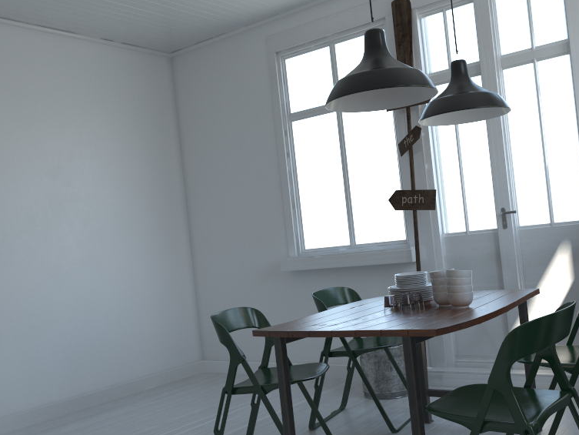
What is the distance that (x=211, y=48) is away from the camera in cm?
755

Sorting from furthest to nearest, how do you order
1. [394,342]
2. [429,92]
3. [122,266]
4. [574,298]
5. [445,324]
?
1. [122,266]
2. [574,298]
3. [394,342]
4. [429,92]
5. [445,324]

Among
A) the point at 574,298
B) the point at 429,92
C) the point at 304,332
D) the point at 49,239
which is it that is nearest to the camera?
the point at 304,332

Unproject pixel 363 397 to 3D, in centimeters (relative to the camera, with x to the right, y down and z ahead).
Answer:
(63, 153, 573)

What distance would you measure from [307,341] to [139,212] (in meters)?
2.26

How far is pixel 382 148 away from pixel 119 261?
9.59ft

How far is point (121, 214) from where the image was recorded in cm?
714

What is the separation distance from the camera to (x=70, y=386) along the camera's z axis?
6.45 m

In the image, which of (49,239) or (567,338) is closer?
(567,338)

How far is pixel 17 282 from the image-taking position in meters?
6.15

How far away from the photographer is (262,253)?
721 cm

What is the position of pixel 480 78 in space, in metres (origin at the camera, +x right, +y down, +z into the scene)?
(1.62, -1.17, 5.75)

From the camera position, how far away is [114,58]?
7.30 m

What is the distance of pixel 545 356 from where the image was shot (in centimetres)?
314

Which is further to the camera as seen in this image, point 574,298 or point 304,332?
point 574,298

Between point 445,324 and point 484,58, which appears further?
point 484,58

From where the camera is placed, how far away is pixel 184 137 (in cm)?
785

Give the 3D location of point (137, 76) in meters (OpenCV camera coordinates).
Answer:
(-1.66, -1.53, 7.52)

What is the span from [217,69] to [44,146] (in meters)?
2.05

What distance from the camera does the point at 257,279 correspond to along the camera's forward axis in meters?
7.27

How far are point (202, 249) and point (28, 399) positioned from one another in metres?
2.47

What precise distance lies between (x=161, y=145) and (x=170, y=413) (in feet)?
10.2

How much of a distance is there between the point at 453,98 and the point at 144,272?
402 centimetres
